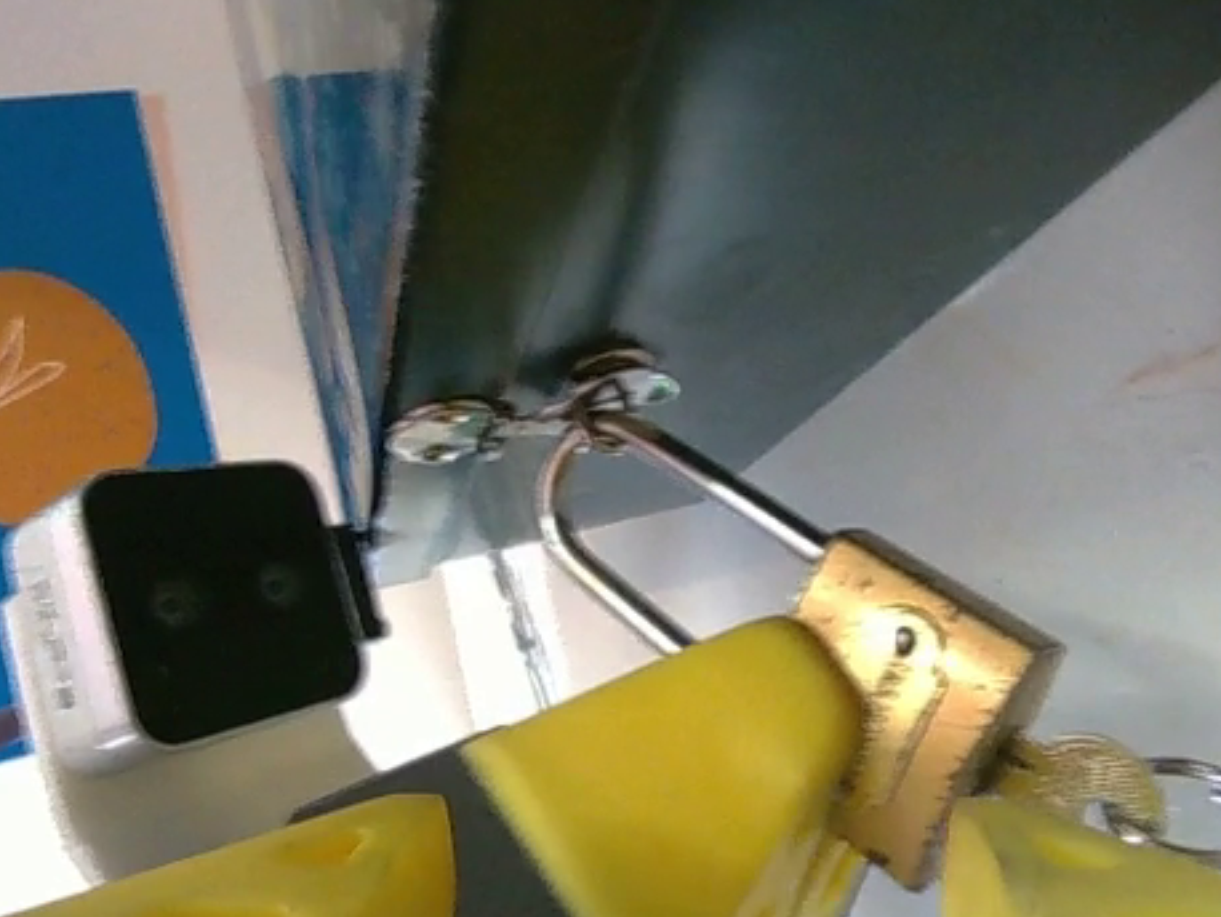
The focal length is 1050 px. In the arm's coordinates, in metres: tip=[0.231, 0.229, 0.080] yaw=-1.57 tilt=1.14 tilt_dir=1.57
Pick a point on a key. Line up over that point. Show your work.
Key: at (1078, 774)
Spot straight below the gripper: (989, 747)
Error right in the image: about 0.005 m
Error up in the image: about -0.001 m
Image right, in the arm's axes = (cos(yaw), sin(yaw)) = (cos(-1.57), sin(-1.57)) = (0.001, -1.000)
Image up, in the arm's axes = (-sin(yaw), cos(yaw)) = (1.000, 0.001)
Move = error right * image right + error up * image up = 0.005 * (0.001, -1.000) + (-0.001) * (1.000, 0.001) = (-0.001, -0.005) m
New position = tip + move = (0.231, 0.229) + (-0.001, -0.005) = (0.230, 0.224) m
Length of the move = sqrt((-0.001)^2 + (-0.005)^2) = 0.005 m
Lined up to begin with (within 0.02 m)? 0.005 < 0.02, so yes
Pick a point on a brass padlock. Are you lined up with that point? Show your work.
Brass padlock: at (939, 683)
Spot straight below the gripper: (989, 747)
Error right in the image: about -0.005 m
Error up in the image: about 0.007 m
Image right, in the arm's axes = (cos(yaw), sin(yaw)) = (cos(-1.57), sin(-1.57)) = (0.001, -1.000)
Image up, in the arm's axes = (-sin(yaw), cos(yaw)) = (1.000, 0.001)
Move = error right * image right + error up * image up = -0.005 * (0.001, -1.000) + 0.007 * (1.000, 0.001) = (0.007, 0.005) m
New position = tip + move = (0.231, 0.229) + (0.007, 0.005) = (0.238, 0.234) m
Length of the move = sqrt(0.007^2 + 0.005^2) = 0.009 m
Lined up (within 0.02 m)? 0.009 < 0.02, so yes
